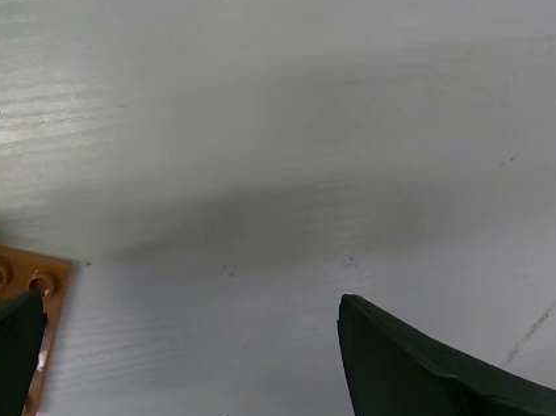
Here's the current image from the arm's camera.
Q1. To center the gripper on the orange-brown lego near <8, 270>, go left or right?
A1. Left for the orange-brown lego near <8, 270>.

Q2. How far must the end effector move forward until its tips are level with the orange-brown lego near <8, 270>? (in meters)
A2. Something like 0.024 m.

